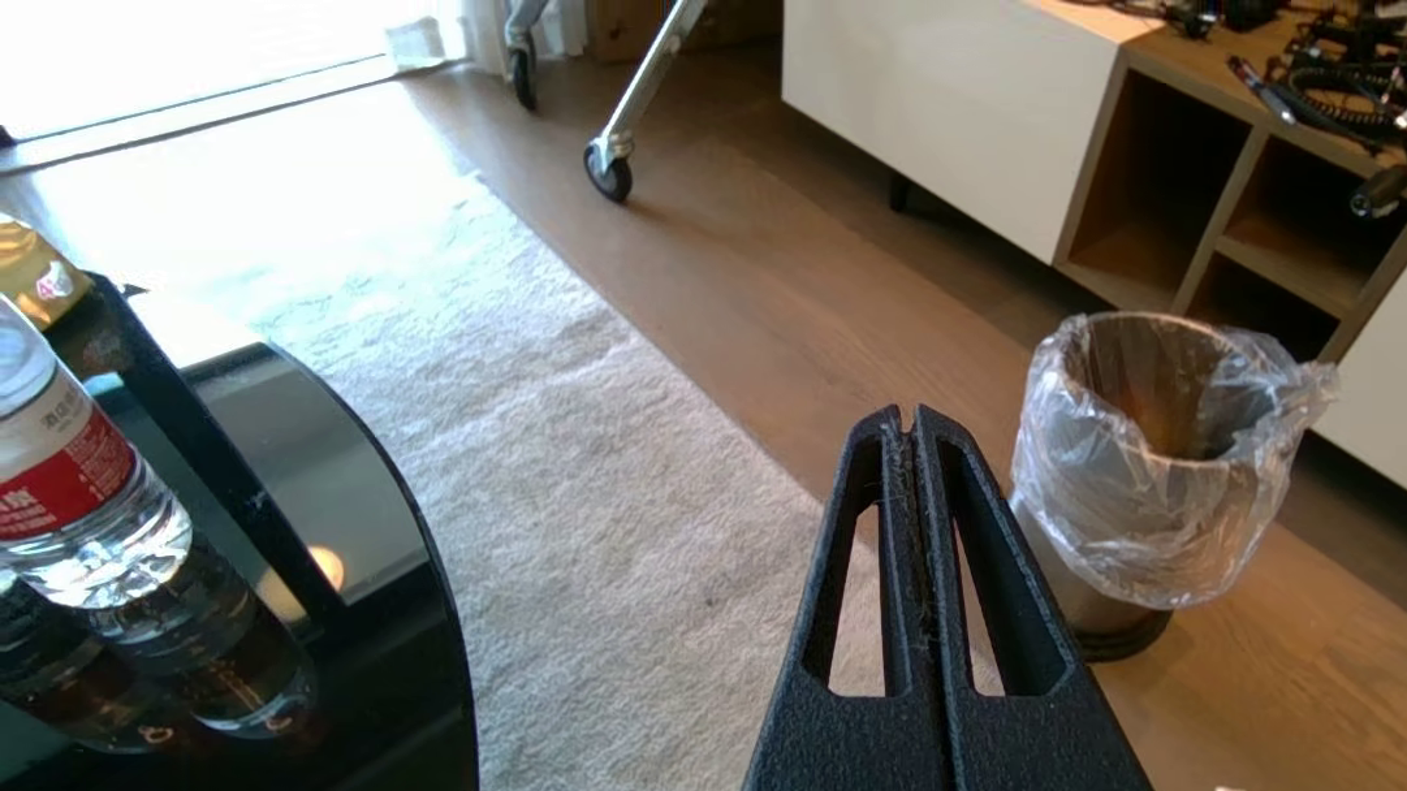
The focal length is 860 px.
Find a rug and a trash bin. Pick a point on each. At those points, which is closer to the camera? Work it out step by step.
Rug: at (621, 522), depth ~ 100.2 cm
Trash bin: at (1172, 401), depth ~ 82.9 cm
Depths: 82.9 < 100.2
Closer: trash bin
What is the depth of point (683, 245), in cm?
136.1
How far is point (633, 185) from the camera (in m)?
1.463
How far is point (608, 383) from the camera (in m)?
1.150
